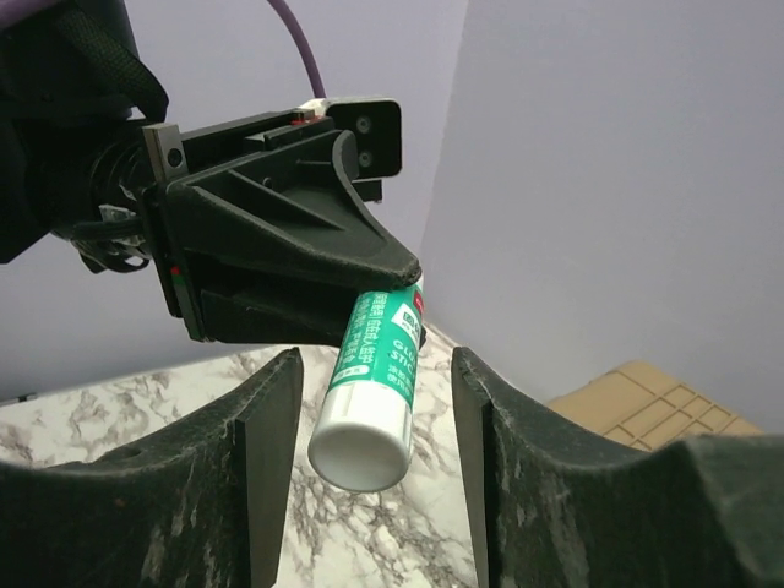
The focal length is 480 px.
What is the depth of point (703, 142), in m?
0.554
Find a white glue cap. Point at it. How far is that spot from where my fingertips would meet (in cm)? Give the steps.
Where the fingertips would meet: at (376, 360), depth ≈ 14.9 cm
White glue cap: at (360, 441), depth ≈ 9.0 cm
Forward = object depth − fingertip depth = 9.0 − 14.9 = -5.9 cm
Right of the fingertips ≈ -0.1 cm
Down from the fingertips ≈ 0.8 cm
Straight-line distance = √(forward² + right² + down²) = √((-5.9)² + (-0.1)² + 0.8²) = 6.0 cm
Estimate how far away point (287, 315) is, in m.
0.151
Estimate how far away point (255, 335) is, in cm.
16.4
